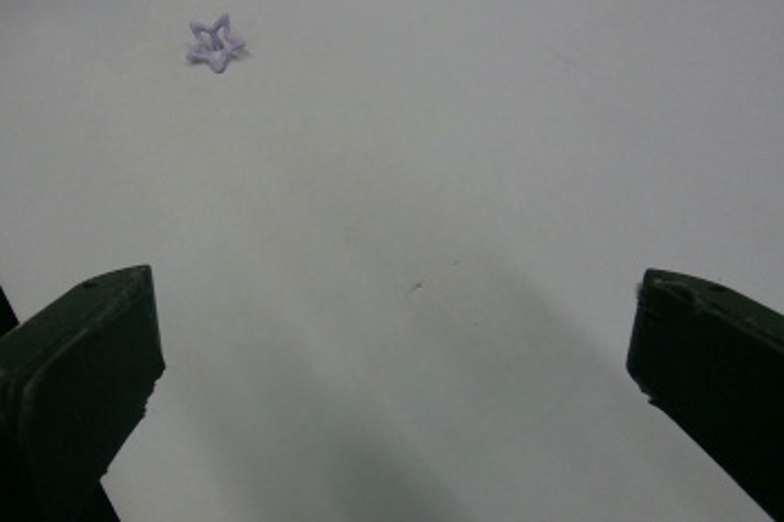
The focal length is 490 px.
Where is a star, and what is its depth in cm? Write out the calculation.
Position in the image: (215, 47)
Opposite edges: (189, 53), (236, 39)
Size in pixels = √((236 − 189)² + (53 − 39)²) = 49 px
Real size ≈ 2.5 cm
Distance = focal length × real size ÷ size in pixels = 490 × 2.5 ÷ 49 = 25.0 cm
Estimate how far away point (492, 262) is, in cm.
18.7
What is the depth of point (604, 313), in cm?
17.7
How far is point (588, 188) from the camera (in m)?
0.204
